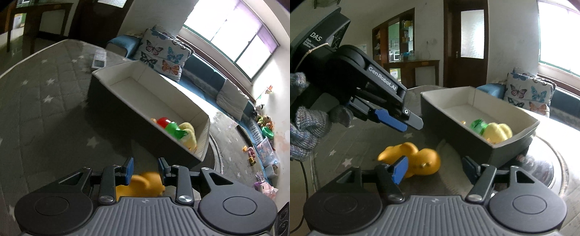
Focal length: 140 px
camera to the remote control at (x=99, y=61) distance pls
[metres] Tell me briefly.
About 0.394 m from the camera.

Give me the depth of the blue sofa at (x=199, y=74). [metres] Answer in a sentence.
The blue sofa at (x=199, y=74) sits about 1.732 m away.

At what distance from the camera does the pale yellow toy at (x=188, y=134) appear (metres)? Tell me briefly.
Looks like 0.267 m.

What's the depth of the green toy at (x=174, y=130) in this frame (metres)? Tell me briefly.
Maybe 0.278 m.

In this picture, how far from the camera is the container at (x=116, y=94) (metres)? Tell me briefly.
Somewhere near 0.237 m.

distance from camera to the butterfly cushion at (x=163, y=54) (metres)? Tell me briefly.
1.397 m or so.

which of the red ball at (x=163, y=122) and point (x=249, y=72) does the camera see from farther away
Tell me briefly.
Looks like point (x=249, y=72).

